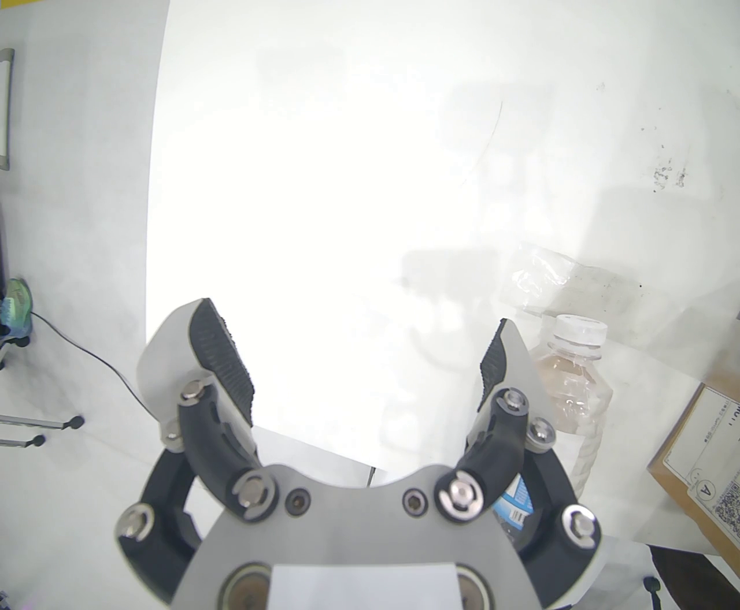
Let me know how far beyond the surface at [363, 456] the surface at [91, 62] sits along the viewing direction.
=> Close to 61.5 cm.
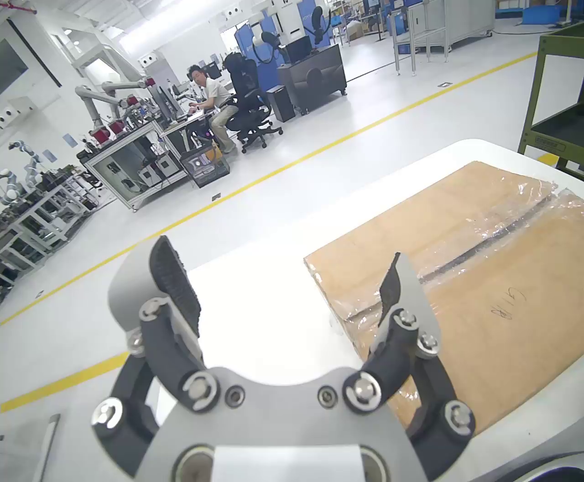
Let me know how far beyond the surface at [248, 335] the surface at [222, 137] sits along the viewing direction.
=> Close to 264.3 cm.
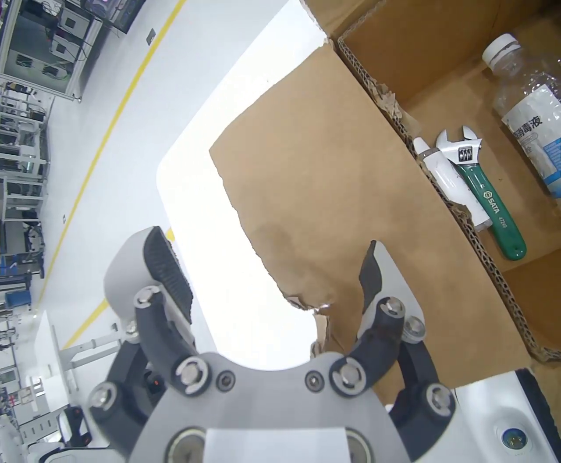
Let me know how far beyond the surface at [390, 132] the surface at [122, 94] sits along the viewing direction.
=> Close to 166.2 cm.
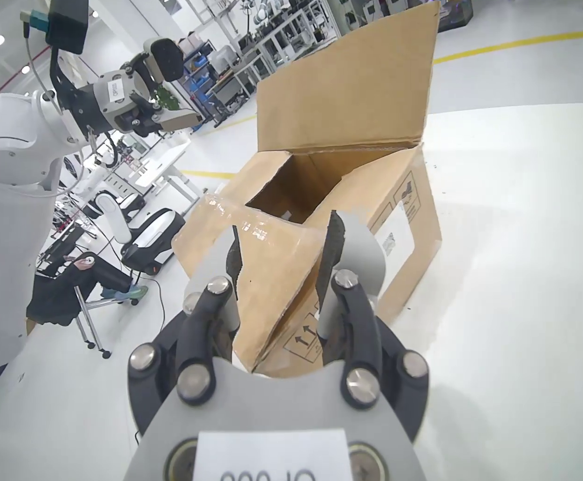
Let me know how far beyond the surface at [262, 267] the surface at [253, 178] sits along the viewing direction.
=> Close to 14.4 cm.
